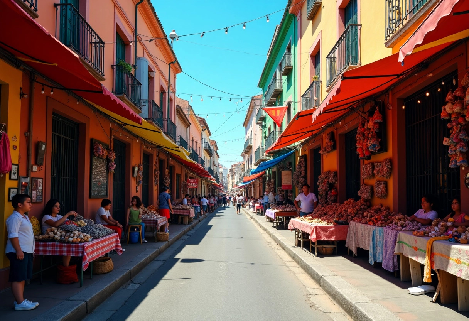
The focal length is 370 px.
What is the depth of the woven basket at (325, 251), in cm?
871.1
